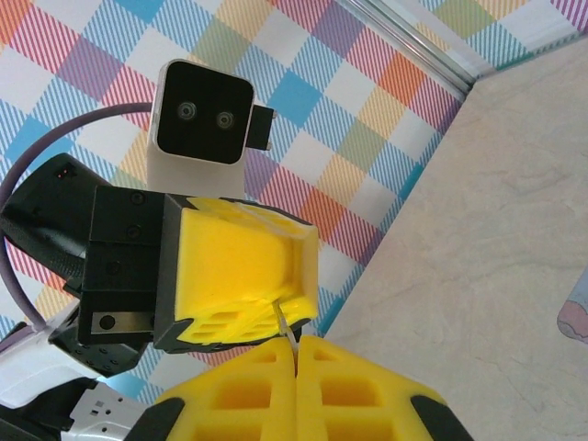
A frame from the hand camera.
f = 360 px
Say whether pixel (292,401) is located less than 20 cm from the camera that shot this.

yes

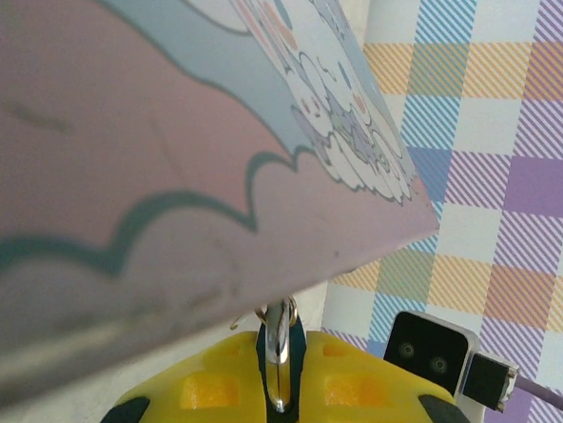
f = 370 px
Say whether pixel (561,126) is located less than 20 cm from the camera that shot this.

no

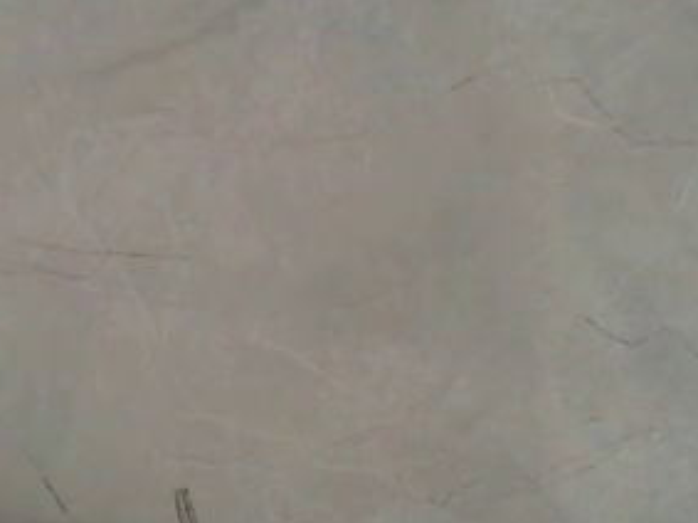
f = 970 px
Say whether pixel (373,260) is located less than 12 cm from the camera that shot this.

no

